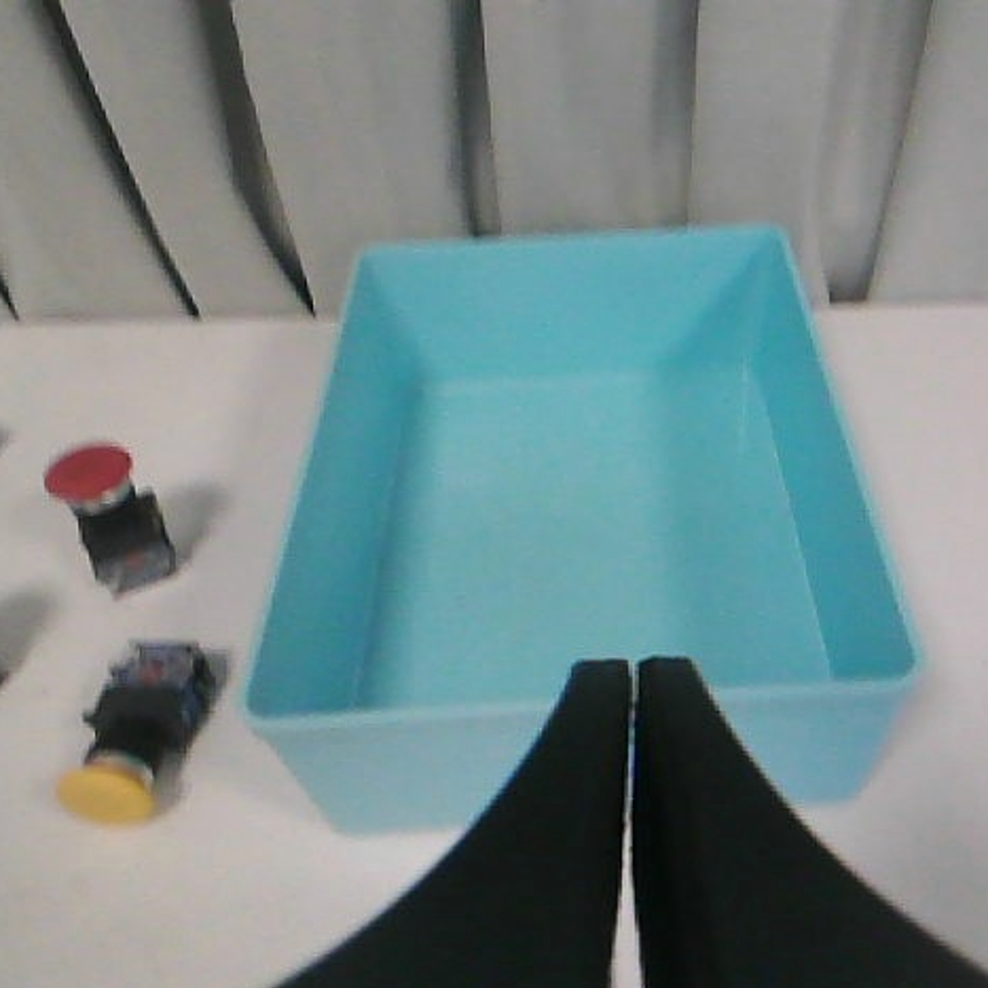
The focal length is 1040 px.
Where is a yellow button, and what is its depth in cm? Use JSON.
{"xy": [100, 792], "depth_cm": 42.3}
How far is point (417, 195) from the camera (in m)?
0.610
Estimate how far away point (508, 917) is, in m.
0.066
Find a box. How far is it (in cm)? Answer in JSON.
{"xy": [580, 453], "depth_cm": 58.5}
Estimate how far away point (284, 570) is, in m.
0.405
